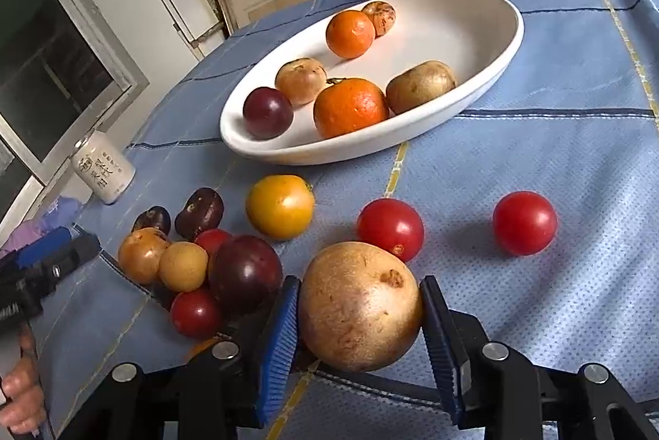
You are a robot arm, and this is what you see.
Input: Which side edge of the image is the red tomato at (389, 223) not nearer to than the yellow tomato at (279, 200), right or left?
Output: left
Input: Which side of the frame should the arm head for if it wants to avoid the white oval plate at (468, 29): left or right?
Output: left
